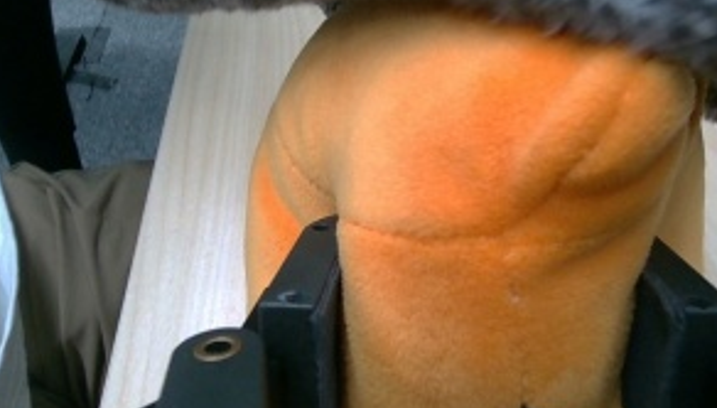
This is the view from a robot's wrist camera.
Input: Which is at less depth: the point at (654, 296) or the point at (229, 82)? Return JSON.
Output: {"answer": "point at (654, 296)"}
Input: Compute the depth of the point at (136, 185) in camera coordinates. In inches, please. Return JSON.
Output: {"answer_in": 13.6}
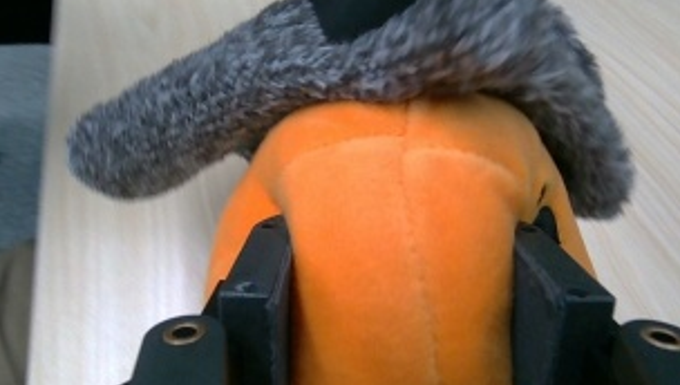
Input: Which is at less depth: the point at (629, 265) or the point at (280, 245)? Return JSON.
Output: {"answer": "point at (280, 245)"}
Input: Compute the depth of the point at (656, 289) in camera coordinates. In inches, please. Return JSON.
Output: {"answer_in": 8.6}
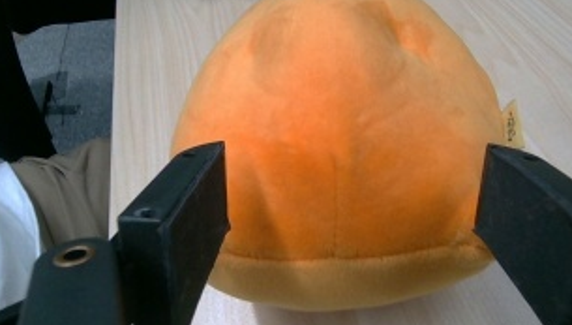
Input: Which is at less depth: the point at (192, 6) or the point at (554, 292)? Return JSON.
Output: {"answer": "point at (554, 292)"}
Input: Compute the depth of the point at (173, 27) in camera coordinates. In inches, please. Return JSON.
Output: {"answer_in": 12.9}
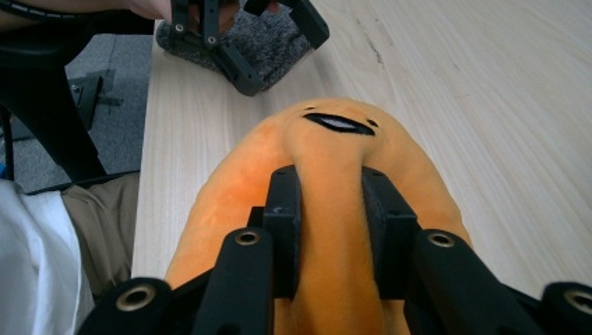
Input: Which is at less depth: the point at (529, 193) or the point at (476, 261)? Return JSON.
Output: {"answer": "point at (476, 261)"}
Input: Compute the depth of the point at (162, 95) in camera coordinates. In inches, please. Return JSON.
Output: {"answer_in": 12.8}
